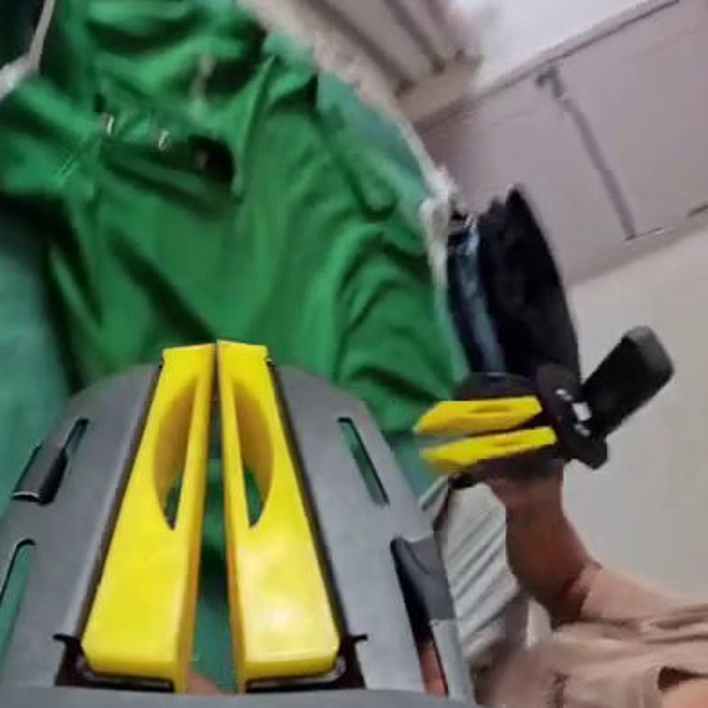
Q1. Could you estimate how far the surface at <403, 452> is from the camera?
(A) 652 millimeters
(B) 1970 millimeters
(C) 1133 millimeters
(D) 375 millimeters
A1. A

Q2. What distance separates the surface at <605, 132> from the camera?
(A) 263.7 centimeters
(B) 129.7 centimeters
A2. A

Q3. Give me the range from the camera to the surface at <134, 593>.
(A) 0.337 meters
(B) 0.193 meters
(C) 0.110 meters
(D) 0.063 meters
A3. D

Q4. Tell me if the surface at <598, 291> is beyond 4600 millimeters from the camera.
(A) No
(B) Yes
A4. A

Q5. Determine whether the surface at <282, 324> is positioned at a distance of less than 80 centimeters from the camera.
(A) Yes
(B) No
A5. A

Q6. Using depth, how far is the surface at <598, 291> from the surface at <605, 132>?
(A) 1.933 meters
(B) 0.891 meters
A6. B

